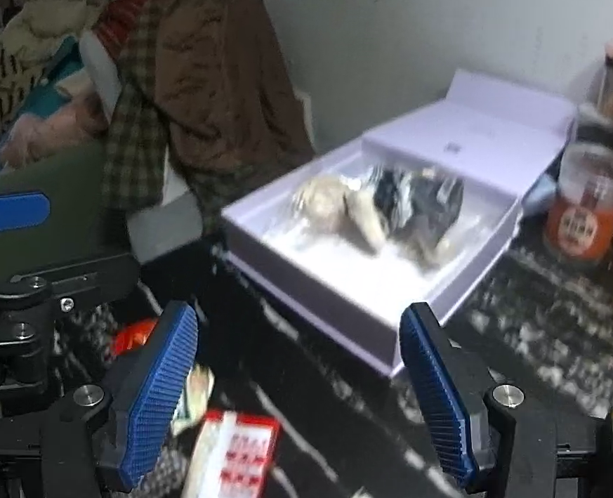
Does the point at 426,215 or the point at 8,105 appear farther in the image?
the point at 8,105

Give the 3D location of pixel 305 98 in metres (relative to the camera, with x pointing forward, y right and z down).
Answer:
(1.062, -0.001, -0.383)

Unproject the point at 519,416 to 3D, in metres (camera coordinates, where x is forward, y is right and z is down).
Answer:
(0.075, 0.042, 0.035)

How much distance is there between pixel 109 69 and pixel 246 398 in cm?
75.4

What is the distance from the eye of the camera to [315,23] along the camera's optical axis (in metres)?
0.898

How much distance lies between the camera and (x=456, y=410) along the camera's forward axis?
81 millimetres

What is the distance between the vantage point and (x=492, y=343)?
354 mm

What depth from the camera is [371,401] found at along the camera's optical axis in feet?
1.061

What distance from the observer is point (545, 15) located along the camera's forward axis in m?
0.495

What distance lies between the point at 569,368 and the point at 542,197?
231 mm

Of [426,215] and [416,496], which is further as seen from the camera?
[426,215]

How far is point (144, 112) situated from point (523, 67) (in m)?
0.722

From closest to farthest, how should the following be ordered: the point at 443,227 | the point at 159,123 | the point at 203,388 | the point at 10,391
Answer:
1. the point at 10,391
2. the point at 203,388
3. the point at 443,227
4. the point at 159,123

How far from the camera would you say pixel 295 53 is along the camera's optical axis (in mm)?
1007

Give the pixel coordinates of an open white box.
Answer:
(307, 269)

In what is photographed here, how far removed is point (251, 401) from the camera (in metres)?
0.330

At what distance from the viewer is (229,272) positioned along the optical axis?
446 mm

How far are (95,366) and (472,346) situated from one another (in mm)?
336
